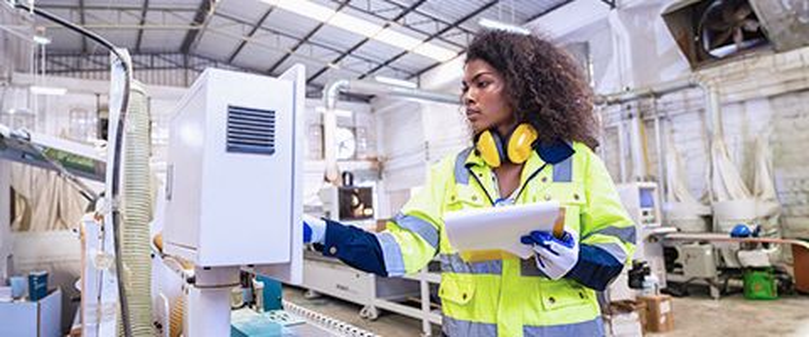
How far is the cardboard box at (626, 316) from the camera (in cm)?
360.6
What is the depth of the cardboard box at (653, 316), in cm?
391.2
